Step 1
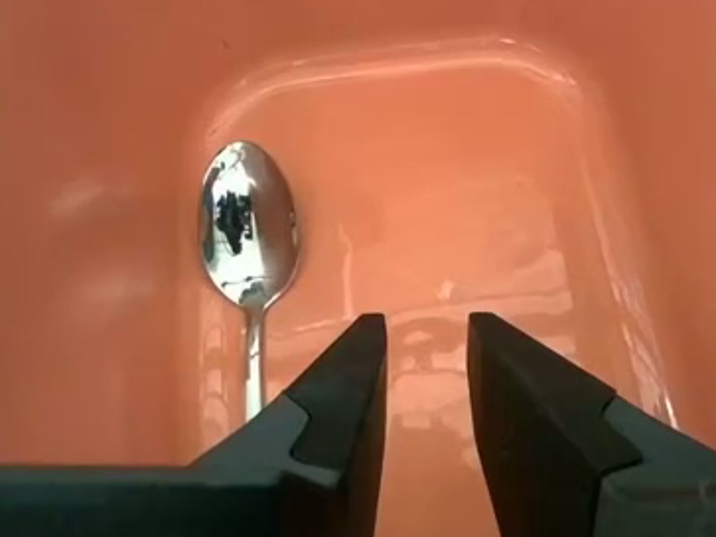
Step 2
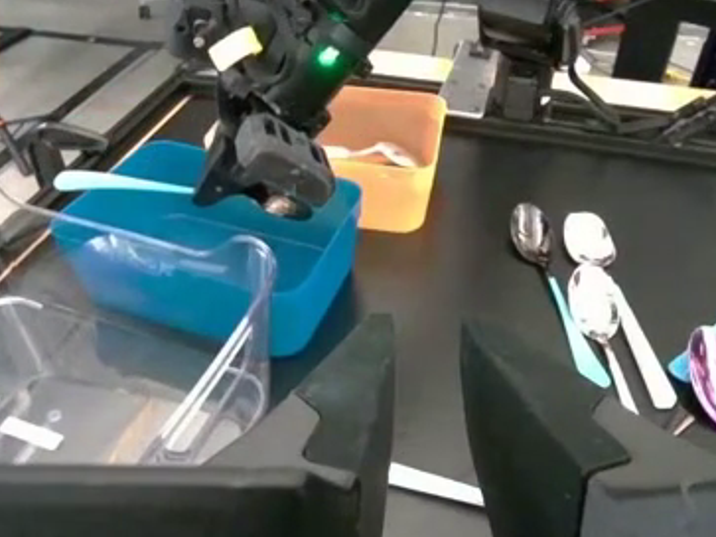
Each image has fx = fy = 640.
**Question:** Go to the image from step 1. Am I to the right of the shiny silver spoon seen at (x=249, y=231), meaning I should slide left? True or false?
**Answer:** True.

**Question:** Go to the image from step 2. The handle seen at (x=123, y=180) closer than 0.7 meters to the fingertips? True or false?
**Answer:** True.

